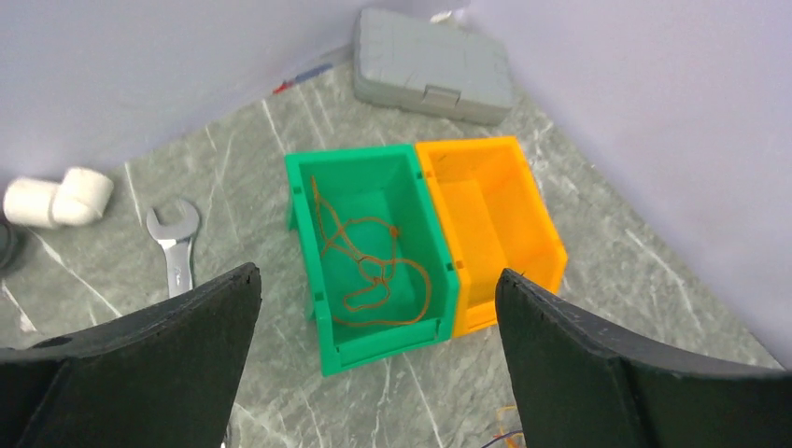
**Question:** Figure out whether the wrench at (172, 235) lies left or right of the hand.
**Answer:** The answer is left.

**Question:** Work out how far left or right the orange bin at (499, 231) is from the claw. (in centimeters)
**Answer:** 12 centimeters right to line up with the orange bin at (499, 231).

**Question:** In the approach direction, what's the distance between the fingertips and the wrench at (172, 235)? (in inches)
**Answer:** About 5 inches.

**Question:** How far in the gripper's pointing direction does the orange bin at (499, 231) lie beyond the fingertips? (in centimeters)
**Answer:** Around 21 centimeters to go.

